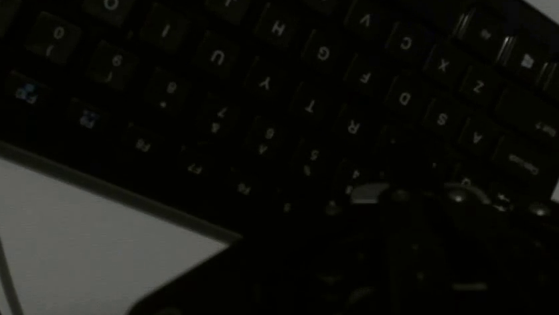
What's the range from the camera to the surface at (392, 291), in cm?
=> The z-distance from the camera to the surface at (392, 291) is 8.6 cm.
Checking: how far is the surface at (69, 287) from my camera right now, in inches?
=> The surface at (69, 287) has a depth from the camera of 7.8 in.
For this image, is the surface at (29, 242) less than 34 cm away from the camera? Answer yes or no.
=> Yes.
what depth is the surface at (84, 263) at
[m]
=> In camera coordinates, the surface at (84, 263) has a depth of 0.198 m.
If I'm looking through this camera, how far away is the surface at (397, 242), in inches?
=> The surface at (397, 242) has a depth from the camera of 4.0 in.
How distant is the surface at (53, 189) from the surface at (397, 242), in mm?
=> The real-world distance between the surface at (397, 242) and the surface at (53, 189) is approximately 140 mm.
